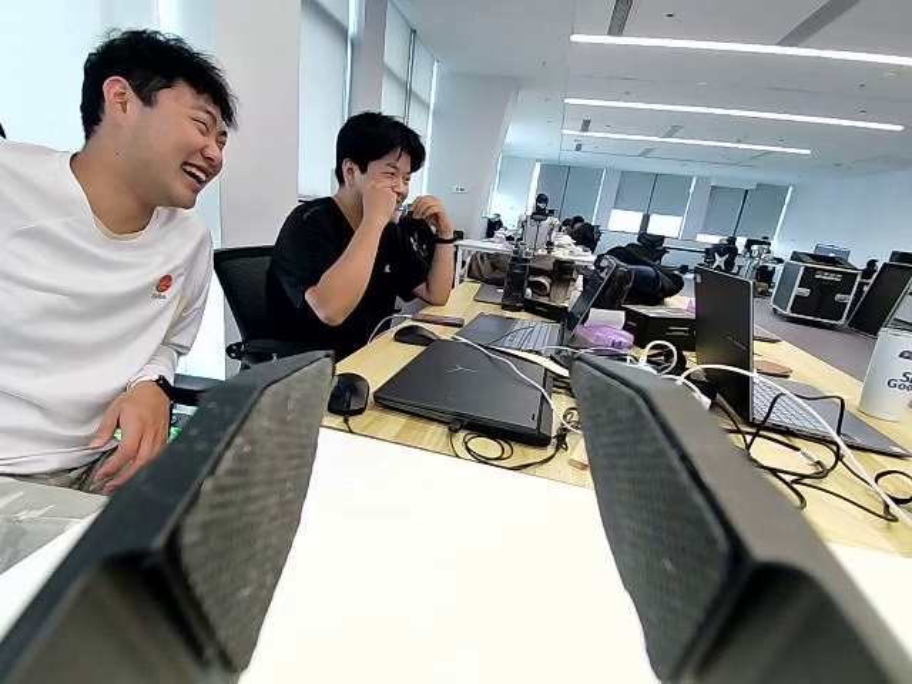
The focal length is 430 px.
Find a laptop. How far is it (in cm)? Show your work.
Pixel: (495, 395)
Edge pixels: (402, 369), (551, 409)
Span in the image = √((551 − 402)² + (409 − 369)²) = 154 px
True span ≈ 27.6 cm
Depth = focal length × true span ÷ span in the image = 430 × 27.6 ÷ 154 = 77.1 cm
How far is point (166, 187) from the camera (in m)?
0.67
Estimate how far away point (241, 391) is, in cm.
7.0
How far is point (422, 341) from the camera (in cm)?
99.8
